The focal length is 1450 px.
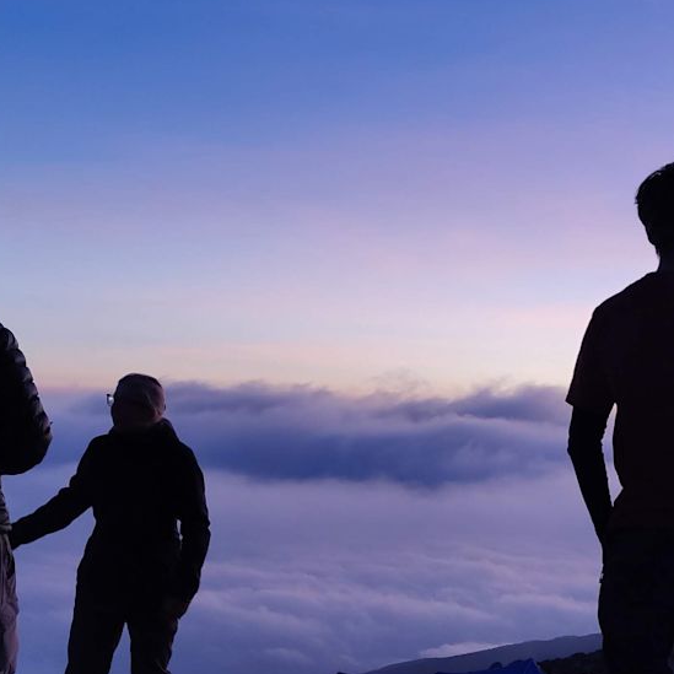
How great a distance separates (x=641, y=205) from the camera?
4.20 metres

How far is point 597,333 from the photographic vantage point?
13.7 ft

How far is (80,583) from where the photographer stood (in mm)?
6468

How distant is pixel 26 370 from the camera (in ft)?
15.1

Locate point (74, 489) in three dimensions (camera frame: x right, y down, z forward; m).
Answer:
(-1.15, 0.67, 6.41)

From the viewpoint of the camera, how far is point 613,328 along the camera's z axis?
13.5 ft

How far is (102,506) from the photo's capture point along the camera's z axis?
6.40 m

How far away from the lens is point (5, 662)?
15.1 ft

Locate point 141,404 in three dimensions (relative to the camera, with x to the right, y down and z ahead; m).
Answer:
(-0.86, 0.30, 6.44)

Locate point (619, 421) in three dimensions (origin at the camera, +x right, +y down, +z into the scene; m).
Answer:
(0.80, 0.24, 4.08)

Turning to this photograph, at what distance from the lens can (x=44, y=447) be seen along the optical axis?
4.58 metres

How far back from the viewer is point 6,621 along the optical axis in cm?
461
